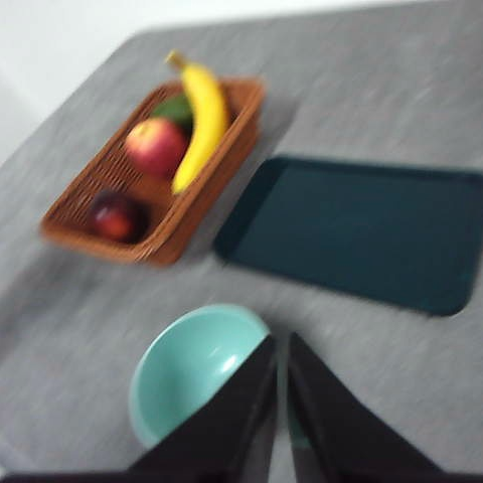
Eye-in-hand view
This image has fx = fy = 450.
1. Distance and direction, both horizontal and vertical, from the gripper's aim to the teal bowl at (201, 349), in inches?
left: 2.8 / down: 6.5
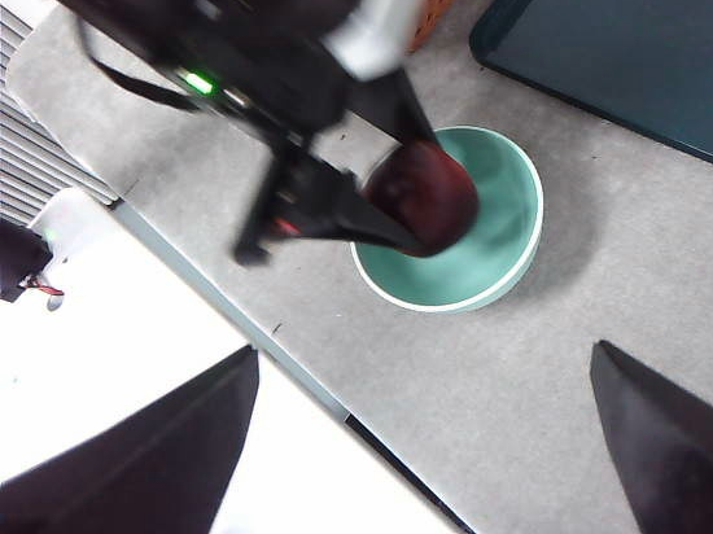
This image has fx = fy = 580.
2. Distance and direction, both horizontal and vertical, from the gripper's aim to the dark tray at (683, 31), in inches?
right: 6.8 / up: 1.9
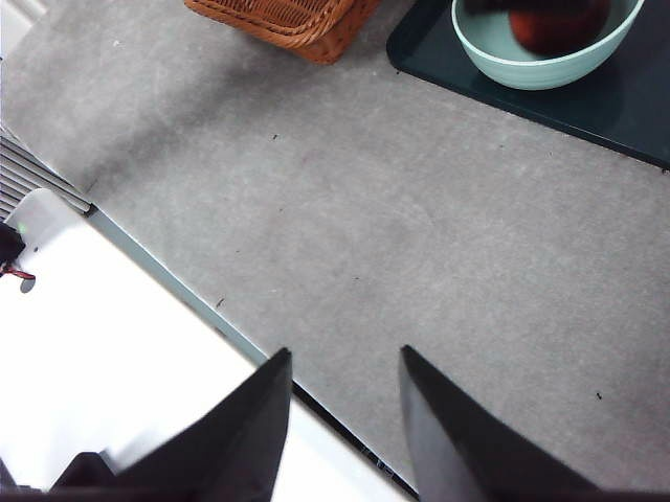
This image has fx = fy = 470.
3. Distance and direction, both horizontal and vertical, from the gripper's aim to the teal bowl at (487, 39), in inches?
right: 4.3 / up: 3.6
